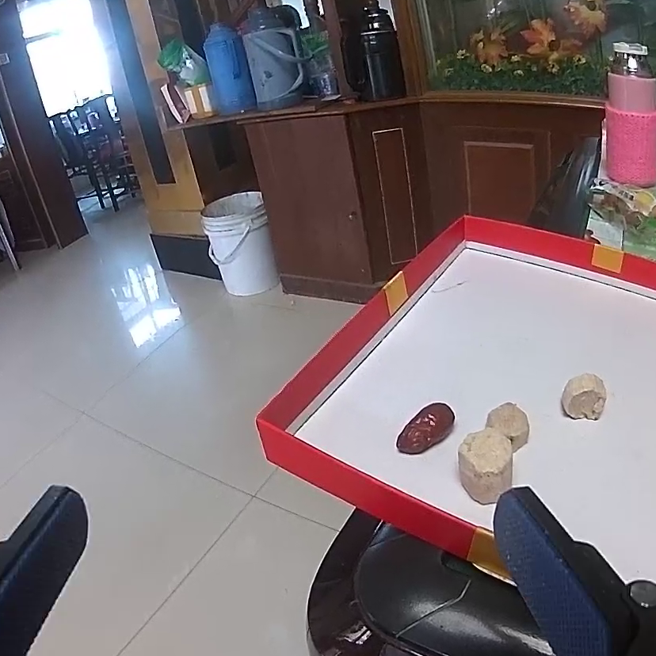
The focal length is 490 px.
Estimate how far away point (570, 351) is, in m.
0.263
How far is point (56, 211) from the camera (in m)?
3.199
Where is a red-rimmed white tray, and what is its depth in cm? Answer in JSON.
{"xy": [495, 314], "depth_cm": 30.2}
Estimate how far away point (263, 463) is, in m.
1.263
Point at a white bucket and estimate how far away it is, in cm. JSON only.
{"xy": [236, 225], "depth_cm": 186.3}
